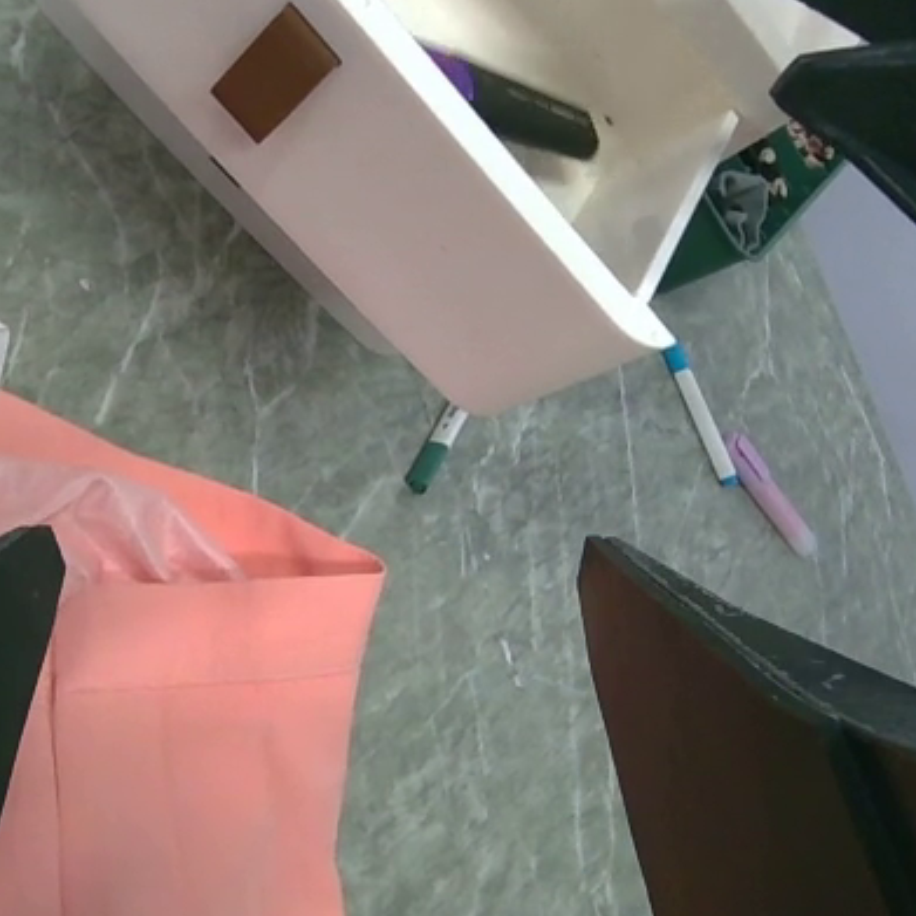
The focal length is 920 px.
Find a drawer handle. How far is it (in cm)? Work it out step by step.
Location: (279, 69)
Edge pixels: (248, 47), (302, 102)
Span in the image = sqrt((302 - 248)**2 + (102 - 47)**2) = 77 px
True span ~ 2.0 cm
Depth = focal length * true span / span in the image = 920 * 2.0 / 77 = 23.9 cm
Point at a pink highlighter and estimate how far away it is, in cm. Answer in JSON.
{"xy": [748, 462], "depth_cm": 69.0}
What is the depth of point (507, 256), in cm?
26.3
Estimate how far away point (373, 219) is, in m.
0.28
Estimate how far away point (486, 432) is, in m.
0.54
